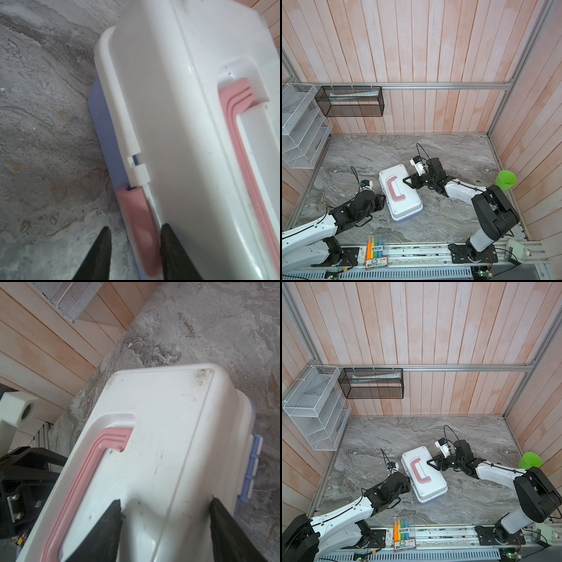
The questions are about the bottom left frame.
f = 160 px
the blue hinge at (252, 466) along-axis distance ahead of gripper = 2.5 centimetres
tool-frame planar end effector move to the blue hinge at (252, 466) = right 6.7 centimetres, then up 0.8 centimetres
